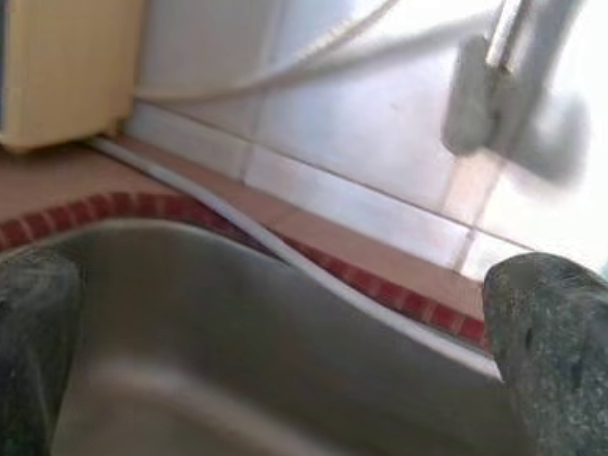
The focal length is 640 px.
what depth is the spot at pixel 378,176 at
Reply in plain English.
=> The range from the camera to the spot at pixel 378,176 is 49.3cm.
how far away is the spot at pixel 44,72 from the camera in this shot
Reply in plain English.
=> The distance from the camera to the spot at pixel 44,72 is 41.5cm.
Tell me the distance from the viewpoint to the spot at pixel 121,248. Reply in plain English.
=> From the lens, the spot at pixel 121,248 is about 44.0cm away.
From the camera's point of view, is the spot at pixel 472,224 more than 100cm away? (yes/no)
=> no
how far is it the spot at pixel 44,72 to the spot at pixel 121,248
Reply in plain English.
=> The real-world distance between the spot at pixel 44,72 and the spot at pixel 121,248 is approximately 13.2cm.
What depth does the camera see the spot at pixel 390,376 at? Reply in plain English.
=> In camera coordinates, the spot at pixel 390,376 has a depth of 41.8cm.
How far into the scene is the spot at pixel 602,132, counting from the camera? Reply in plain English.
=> Seen from the camera, the spot at pixel 602,132 lies at a depth of 43.3cm.
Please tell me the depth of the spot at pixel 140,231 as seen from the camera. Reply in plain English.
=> The camera is separated from the spot at pixel 140,231 by 44.6cm.
